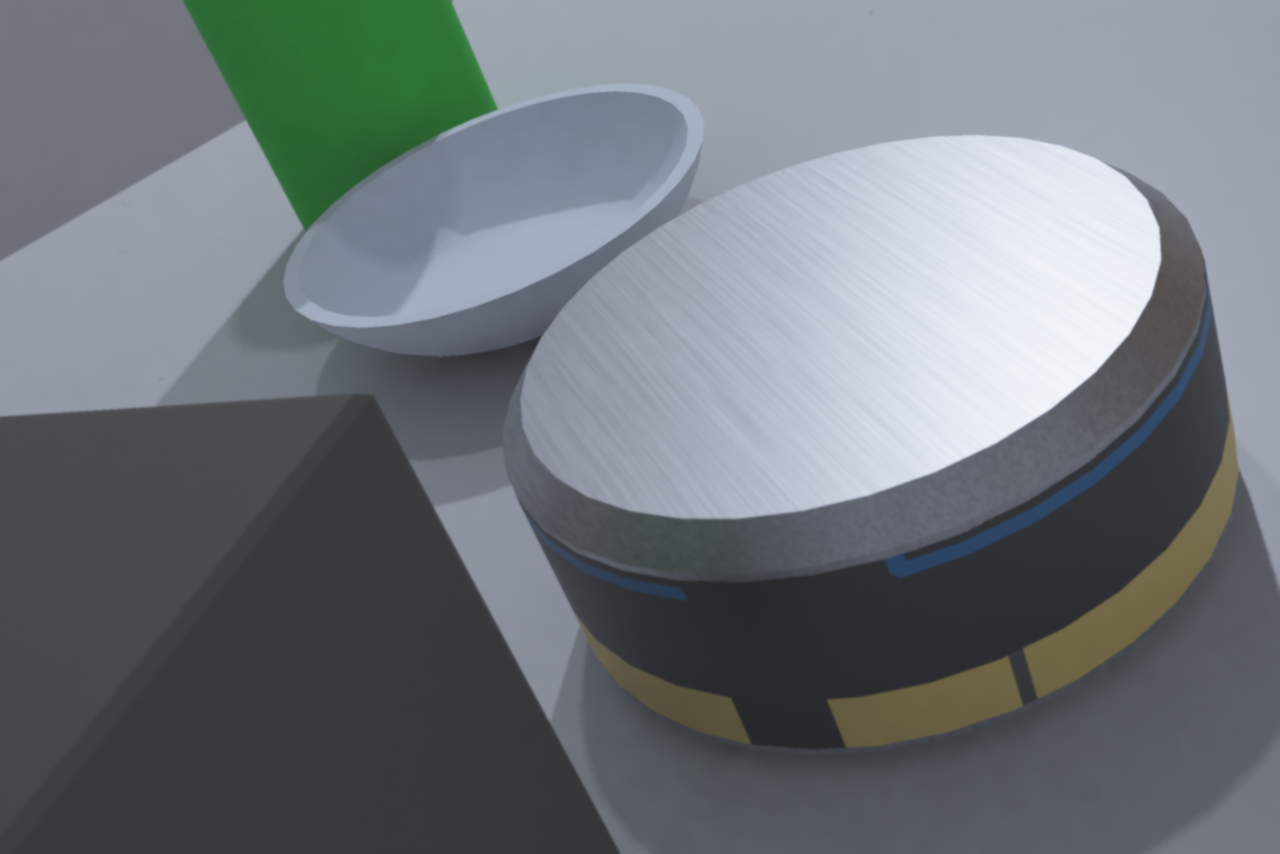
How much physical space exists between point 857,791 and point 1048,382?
4.9cm

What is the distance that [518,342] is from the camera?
0.270 meters

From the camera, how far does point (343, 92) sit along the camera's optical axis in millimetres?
316

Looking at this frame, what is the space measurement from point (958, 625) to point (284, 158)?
216 mm

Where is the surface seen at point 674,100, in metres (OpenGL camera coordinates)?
(0.006, 0.060, -0.290)

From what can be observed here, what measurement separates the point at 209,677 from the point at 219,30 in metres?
0.243

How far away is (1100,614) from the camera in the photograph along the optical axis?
6.43 inches

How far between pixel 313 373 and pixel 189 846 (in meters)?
0.209

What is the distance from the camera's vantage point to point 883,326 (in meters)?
0.177

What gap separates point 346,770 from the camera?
0.108 meters

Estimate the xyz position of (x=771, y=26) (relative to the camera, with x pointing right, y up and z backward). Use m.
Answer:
(0.030, 0.092, -0.360)

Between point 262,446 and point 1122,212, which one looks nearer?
point 262,446

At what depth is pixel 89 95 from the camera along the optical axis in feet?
9.167

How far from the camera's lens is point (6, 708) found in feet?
0.310

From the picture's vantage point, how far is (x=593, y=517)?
169 millimetres

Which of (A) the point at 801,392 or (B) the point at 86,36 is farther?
(B) the point at 86,36

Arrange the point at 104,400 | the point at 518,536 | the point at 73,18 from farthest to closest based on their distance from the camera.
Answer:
the point at 73,18
the point at 104,400
the point at 518,536
